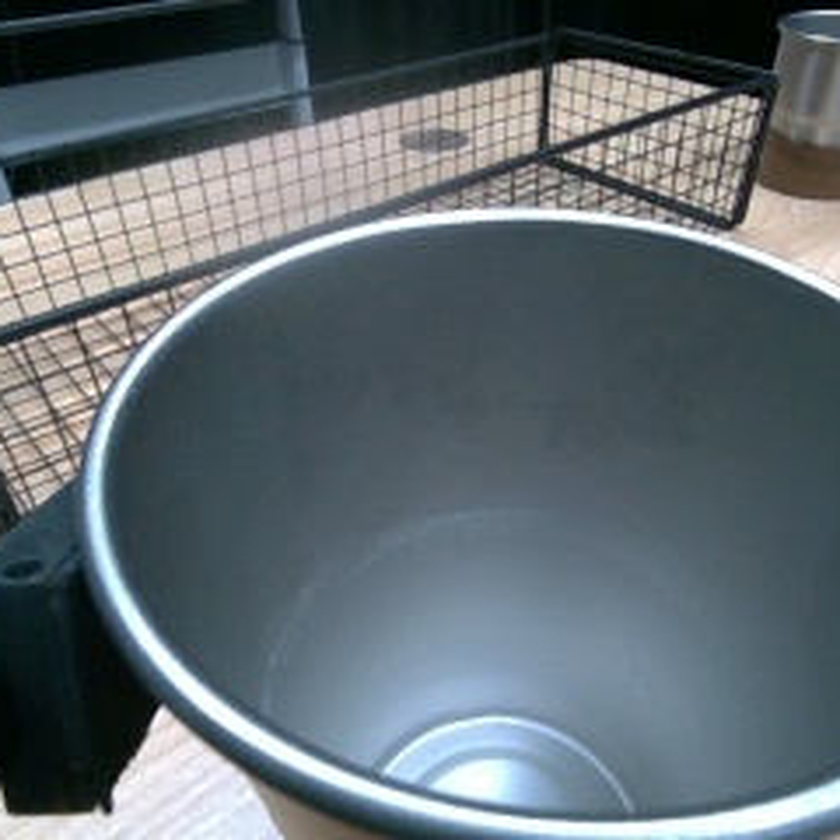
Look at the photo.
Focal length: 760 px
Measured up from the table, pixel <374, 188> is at 0 mm.
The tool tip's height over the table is 99 mm.
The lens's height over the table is 176 mm.
